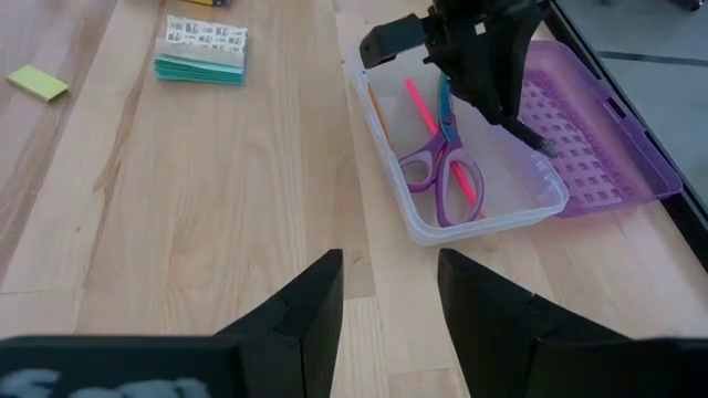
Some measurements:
The sideways direction that takes the gripper toward the tiny yellow block at 30,79 is left.
For the purple-handled scissors at 444,153 to get to the tiny yellow block at 30,79, it must be dragged across the image to the left.
The tiny yellow block at 30,79, as compared with the pink pencil at 458,171, is found further to the left in the image.
Considering only the image's vertical axis, the way the pink pencil at 458,171 lies from the tiny yellow block at 30,79 is down.
The purple-handled scissors at 444,153 is the target; the vertical direction the tiny yellow block at 30,79 needs to travel in the image is down.
